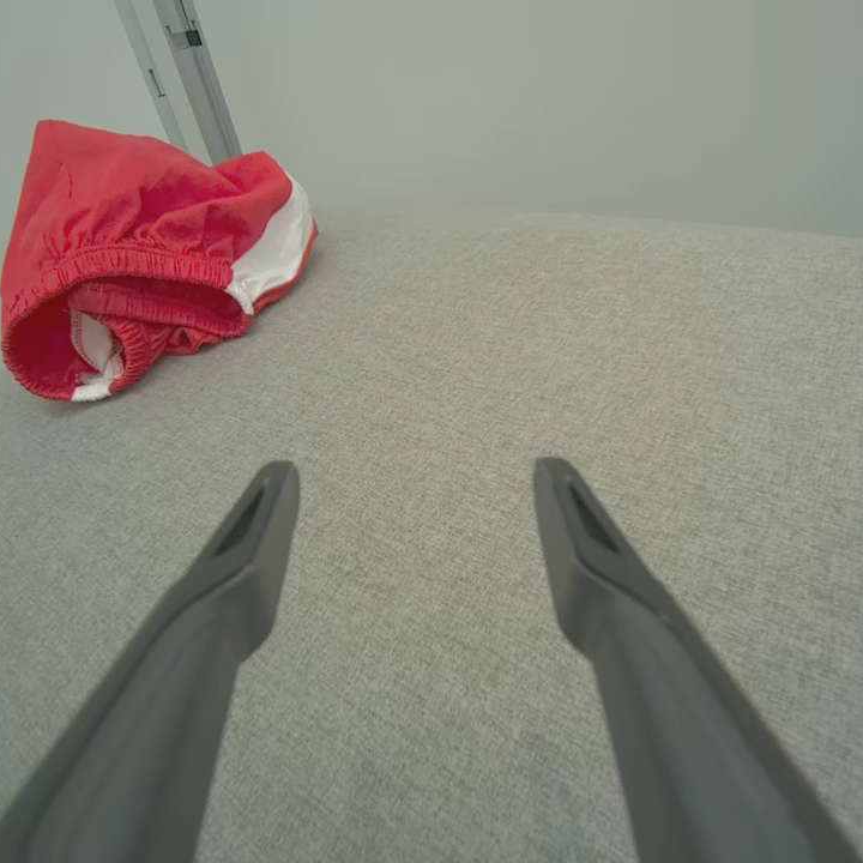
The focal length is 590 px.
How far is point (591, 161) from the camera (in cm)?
68.5
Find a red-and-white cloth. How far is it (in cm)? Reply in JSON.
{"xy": [162, 241], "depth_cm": 33.2}
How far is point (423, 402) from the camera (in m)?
0.277
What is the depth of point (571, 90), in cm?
65.1
